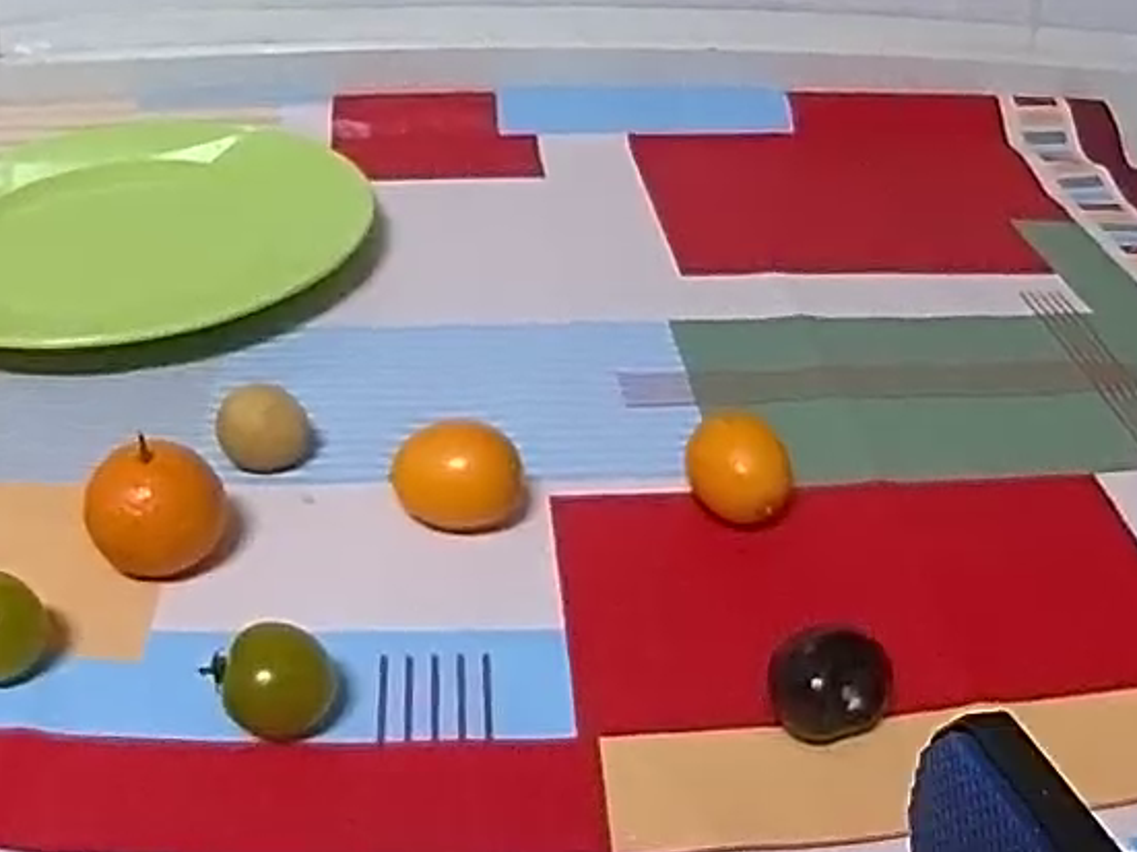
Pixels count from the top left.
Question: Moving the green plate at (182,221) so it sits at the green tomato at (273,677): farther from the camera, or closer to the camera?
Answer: Closer

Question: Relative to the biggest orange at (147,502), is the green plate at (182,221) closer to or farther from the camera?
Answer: Farther

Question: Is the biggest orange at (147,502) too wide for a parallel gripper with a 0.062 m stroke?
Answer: No

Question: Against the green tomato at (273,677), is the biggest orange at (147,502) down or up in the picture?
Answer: Up

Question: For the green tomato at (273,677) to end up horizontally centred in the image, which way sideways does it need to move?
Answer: Right

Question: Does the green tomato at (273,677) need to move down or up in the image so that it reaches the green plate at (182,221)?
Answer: Up

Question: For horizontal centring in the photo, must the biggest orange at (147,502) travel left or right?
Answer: Right

